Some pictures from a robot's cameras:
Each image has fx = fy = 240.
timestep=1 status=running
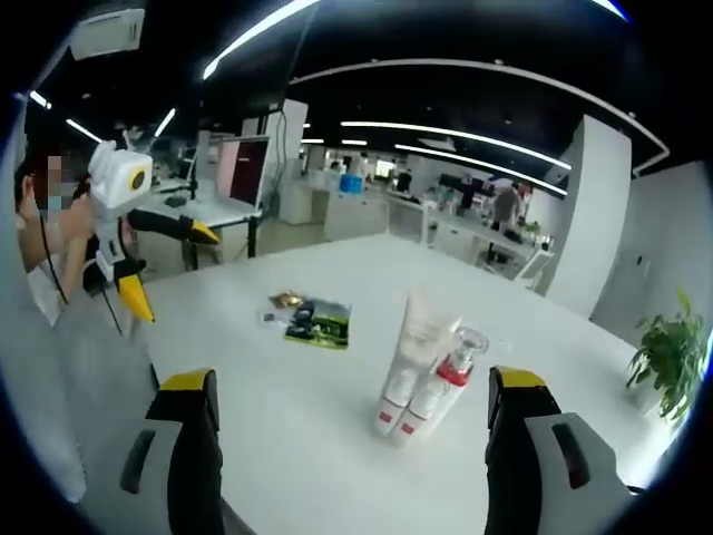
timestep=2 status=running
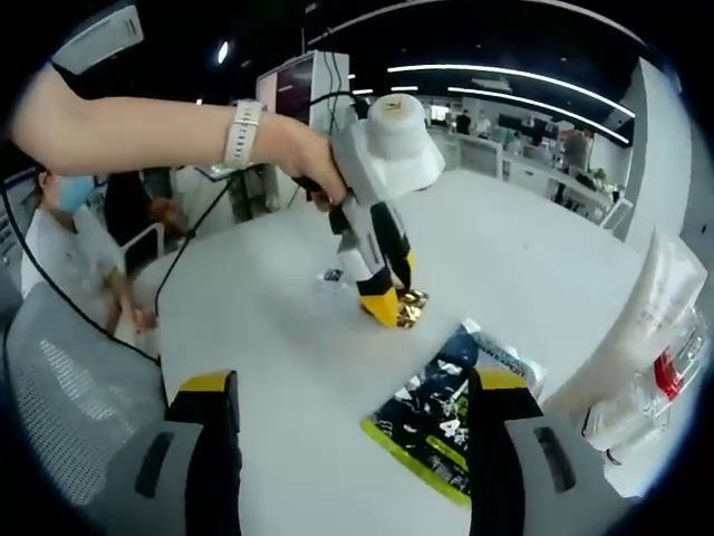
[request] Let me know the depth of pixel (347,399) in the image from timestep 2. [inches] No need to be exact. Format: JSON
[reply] {"result_in": 7}
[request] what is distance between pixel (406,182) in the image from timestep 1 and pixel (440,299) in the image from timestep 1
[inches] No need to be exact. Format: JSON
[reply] {"result_in": 176}
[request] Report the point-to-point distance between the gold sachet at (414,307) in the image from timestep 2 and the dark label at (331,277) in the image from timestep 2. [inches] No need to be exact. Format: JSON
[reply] {"result_in": 5}
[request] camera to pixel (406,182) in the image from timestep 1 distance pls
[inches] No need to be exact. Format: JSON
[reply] {"result_in": 181}
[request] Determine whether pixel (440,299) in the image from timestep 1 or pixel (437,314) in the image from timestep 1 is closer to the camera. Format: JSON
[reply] {"result": "pixel (437,314) in the image from timestep 1"}
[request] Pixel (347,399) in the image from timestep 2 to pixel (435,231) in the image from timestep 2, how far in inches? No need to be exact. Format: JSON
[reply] {"result_in": 13}
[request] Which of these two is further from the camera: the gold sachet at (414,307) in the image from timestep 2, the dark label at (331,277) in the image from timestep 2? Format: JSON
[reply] {"result": "dark label"}
